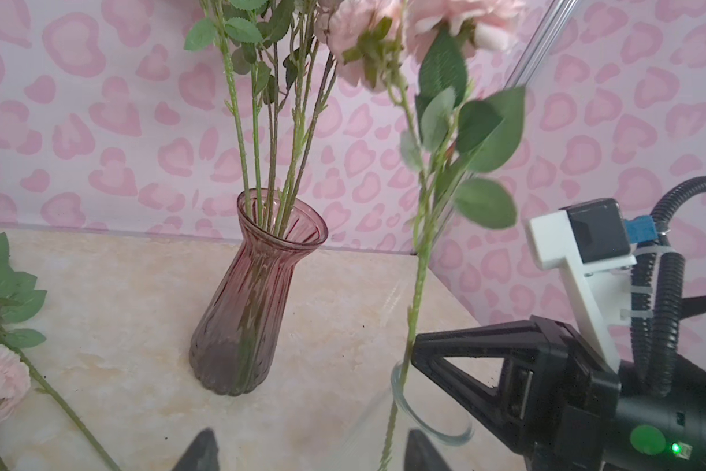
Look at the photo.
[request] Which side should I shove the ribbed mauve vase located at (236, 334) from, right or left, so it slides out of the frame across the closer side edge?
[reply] right
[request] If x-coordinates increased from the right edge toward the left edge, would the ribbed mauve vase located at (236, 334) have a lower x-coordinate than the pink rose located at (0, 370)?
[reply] yes
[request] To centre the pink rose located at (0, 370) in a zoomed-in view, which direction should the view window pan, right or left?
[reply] left
